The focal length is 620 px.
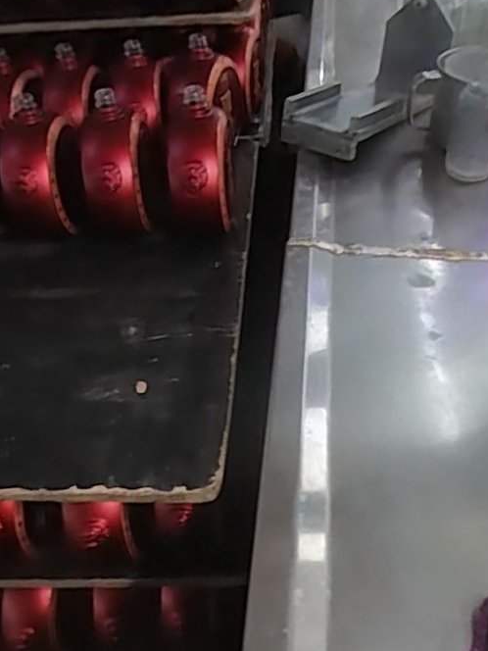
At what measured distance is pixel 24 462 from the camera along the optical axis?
488mm

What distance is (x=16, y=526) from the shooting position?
54.2cm

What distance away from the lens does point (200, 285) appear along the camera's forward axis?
641mm

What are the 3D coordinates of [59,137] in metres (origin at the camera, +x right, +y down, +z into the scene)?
(-0.197, -0.200, 0.664)

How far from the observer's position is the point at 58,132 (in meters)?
0.67

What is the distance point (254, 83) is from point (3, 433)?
0.65 metres

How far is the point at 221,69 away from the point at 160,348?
1.282 ft

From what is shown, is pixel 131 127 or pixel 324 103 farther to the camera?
pixel 324 103

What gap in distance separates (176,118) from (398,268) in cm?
28.4

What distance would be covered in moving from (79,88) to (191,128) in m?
0.24

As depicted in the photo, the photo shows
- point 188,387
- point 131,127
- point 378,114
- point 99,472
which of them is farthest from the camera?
point 378,114

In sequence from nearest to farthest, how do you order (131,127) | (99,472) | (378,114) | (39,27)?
(99,472), (131,127), (378,114), (39,27)

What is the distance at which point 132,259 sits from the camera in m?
0.68

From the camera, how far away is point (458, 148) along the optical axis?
696 millimetres

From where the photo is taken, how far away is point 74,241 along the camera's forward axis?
71.8 centimetres

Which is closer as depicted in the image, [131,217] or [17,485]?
[17,485]

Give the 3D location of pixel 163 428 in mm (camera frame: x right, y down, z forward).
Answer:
(-66, 84, 507)

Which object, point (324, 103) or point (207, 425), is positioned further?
point (324, 103)

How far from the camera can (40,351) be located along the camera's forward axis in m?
0.58

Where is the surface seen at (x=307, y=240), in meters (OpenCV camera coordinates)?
(0.061, -0.082, 0.597)

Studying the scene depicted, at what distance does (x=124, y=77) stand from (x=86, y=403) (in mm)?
436

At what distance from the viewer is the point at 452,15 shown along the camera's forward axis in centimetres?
93.3
